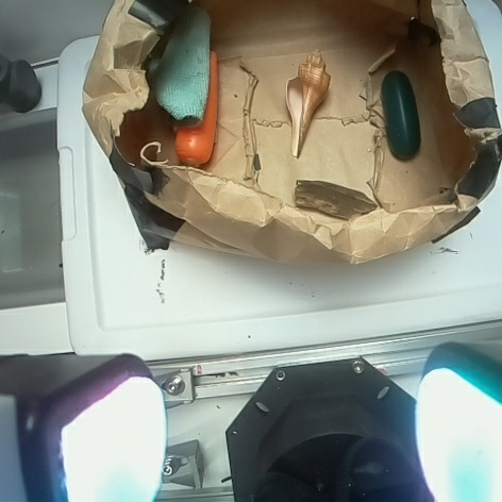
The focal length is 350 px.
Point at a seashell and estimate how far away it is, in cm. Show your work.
Position in the image: (307, 89)
Edges: (286, 94), (316, 107)
Size in pixels = sqrt((316 - 286)^2 + (107 - 94)^2) = 33 px
Actual size: about 2.7 cm
Distance from the camera = focal length * actual size / size in pixels = 350 * 2.7 / 33 = 28.6 cm
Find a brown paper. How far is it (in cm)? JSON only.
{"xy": [236, 208], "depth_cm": 17.9}
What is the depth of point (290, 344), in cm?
28.6
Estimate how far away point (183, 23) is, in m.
0.259
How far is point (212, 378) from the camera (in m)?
0.285
